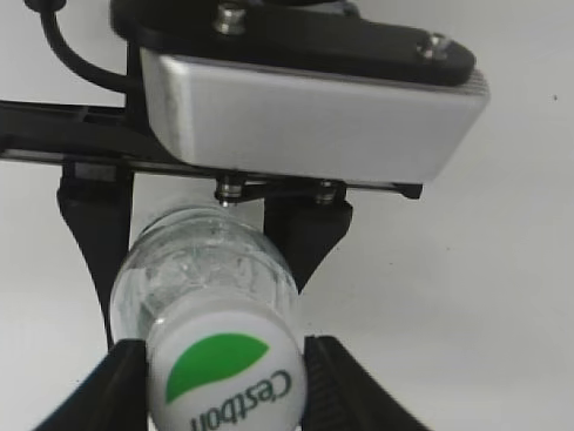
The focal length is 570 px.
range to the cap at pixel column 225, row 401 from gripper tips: 0.012 meters.
